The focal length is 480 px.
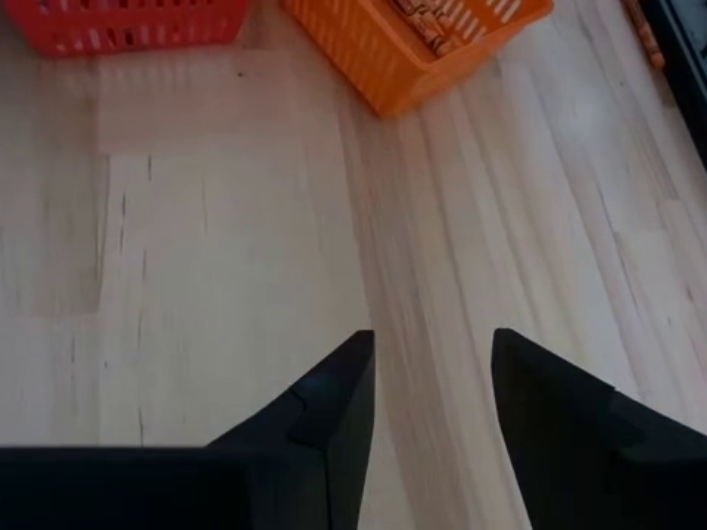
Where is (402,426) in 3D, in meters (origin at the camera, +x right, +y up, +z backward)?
(0.022, -0.071, -0.206)

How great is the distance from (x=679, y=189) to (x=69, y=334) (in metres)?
0.365

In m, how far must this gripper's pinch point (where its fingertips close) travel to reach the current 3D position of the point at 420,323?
0.118

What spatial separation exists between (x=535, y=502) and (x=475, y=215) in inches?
7.64

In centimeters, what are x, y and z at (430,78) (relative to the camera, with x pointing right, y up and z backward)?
(3.9, 9.4, -23.6)

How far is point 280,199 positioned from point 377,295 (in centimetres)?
6.5

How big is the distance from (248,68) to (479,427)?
8.39 inches

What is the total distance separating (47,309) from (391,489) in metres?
0.152

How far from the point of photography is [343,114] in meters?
0.257

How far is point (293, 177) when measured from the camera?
235 millimetres

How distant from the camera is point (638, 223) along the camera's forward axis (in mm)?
288

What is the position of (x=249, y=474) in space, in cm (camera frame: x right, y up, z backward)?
(-0.8, -1.6, -3.6)

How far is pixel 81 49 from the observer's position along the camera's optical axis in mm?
220

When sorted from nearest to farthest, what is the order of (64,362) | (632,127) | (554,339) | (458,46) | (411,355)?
(64,362) < (411,355) < (554,339) < (458,46) < (632,127)

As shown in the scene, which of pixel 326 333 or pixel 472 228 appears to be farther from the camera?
pixel 472 228

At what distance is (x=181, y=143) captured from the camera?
8.91 inches

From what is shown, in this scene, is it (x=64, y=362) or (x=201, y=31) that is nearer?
(x=64, y=362)

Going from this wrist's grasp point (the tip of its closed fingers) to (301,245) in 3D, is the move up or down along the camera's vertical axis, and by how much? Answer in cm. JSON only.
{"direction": "up", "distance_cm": 2.8}

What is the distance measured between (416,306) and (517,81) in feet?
0.586

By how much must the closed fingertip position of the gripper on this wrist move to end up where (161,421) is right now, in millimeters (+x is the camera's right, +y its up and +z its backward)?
(-91, -40, -76)

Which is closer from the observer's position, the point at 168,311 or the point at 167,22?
the point at 168,311

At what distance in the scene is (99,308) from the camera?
193mm

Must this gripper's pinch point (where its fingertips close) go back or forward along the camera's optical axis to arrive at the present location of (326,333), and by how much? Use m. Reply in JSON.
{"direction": "forward", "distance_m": 0.104}

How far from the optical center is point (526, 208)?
268mm

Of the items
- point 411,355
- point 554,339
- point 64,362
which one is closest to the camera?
point 64,362

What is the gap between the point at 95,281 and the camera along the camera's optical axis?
196 millimetres

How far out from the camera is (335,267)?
22.4cm
